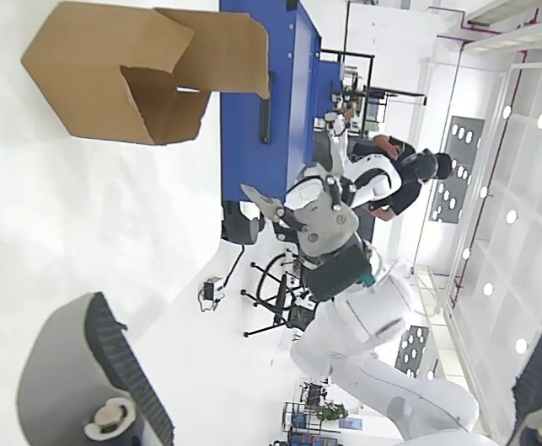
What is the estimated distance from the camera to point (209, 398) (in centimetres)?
347.6

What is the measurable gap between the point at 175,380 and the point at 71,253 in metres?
2.62

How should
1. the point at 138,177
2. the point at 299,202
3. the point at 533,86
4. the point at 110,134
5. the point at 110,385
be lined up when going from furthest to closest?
the point at 533,86, the point at 138,177, the point at 299,202, the point at 110,134, the point at 110,385

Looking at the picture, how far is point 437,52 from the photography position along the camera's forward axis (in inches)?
289.24

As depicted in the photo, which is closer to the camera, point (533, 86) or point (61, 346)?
point (61, 346)

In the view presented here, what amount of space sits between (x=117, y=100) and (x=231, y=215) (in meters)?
2.50

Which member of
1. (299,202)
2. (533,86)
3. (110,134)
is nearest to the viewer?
(110,134)

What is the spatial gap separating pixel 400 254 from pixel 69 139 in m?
7.51

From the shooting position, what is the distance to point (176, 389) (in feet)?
9.22

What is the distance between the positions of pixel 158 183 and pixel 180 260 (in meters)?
0.15

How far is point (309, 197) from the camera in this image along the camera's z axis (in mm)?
468

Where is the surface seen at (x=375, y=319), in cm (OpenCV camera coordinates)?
(13.9, 12.7, 51.9)

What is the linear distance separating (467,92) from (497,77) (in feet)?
1.90

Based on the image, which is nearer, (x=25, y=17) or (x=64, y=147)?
(x=25, y=17)

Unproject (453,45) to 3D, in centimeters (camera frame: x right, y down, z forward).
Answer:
(318.9, -311.3, 730.7)

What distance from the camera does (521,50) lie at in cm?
697.8

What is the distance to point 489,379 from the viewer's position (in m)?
5.94

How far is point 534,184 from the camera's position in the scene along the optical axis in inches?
231.71

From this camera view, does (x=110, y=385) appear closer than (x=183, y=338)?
Yes

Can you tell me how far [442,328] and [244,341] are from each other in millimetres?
4416

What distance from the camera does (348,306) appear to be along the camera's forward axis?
0.53 m

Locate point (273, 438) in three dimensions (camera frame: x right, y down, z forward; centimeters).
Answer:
(-1.1, 337.3, 594.6)

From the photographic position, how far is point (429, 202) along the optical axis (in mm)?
7367
